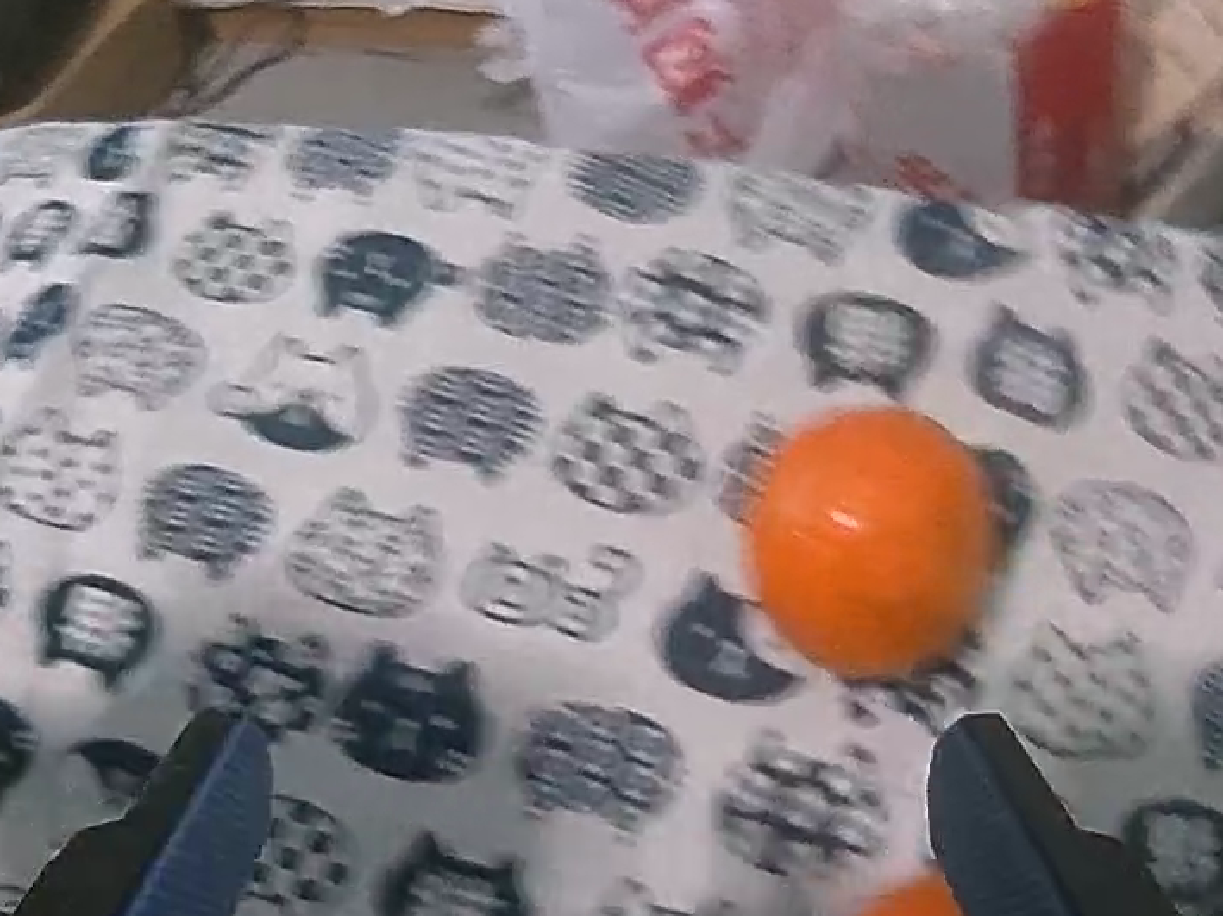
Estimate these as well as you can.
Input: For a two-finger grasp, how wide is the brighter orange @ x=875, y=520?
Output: 5.9 cm
